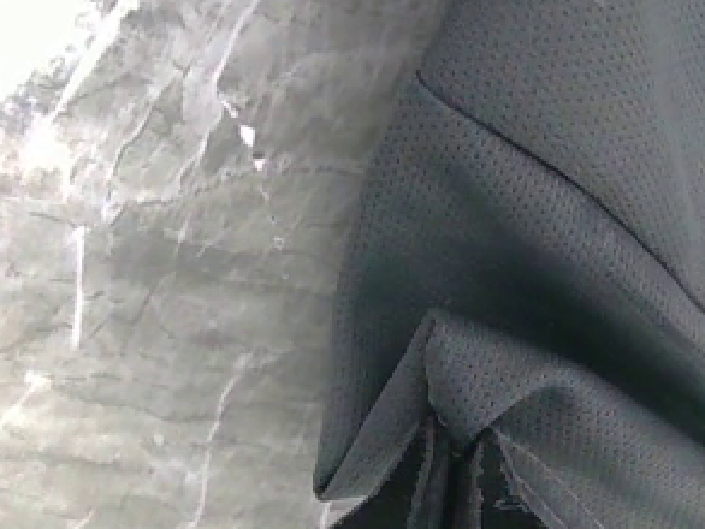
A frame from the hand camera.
Seen from the camera, of the surface at 359,3 and the surface at 111,400 the further one is the surface at 111,400.
The actual distance between the surface at 354,491 and the surface at 111,400 is close to 44 mm.
From the viewpoint of this photo, the surface at 600,37 is 139 mm away.
Between the surface at 641,92 and the surface at 354,491, the lens is nearest to the surface at 641,92.
The straight-line distance between the surface at 600,37 and the surface at 359,3 is 37 mm.
The z-distance from the camera to the surface at 229,292 is 150 mm.
The surface at 554,448 sits 165 mm from the camera.
